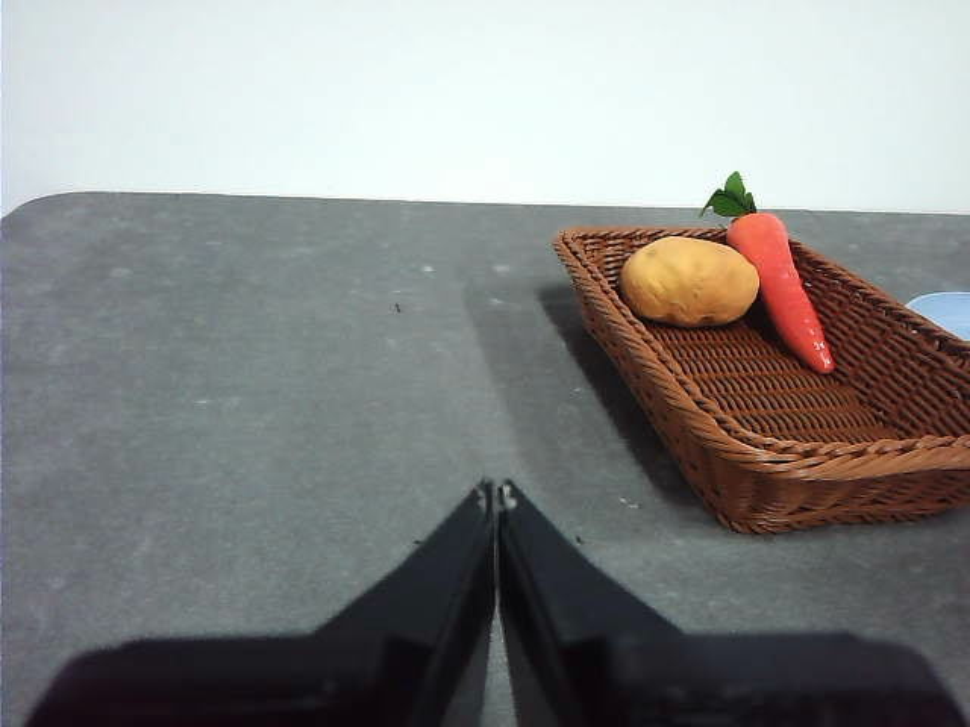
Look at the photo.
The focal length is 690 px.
- Say whether the brown wicker basket located at (782,446) appears up or down from the rounded yellow-orange fruit located at (682,280) in the image.
- Down
- would the rounded yellow-orange fruit located at (682,280) travel farther from the camera or closer to it on its way to the brown wicker basket located at (782,446)?
- Closer
- So the gripper opens to 100 millimeters. Is the rounded yellow-orange fruit located at (682,280) too wide for it?
- No
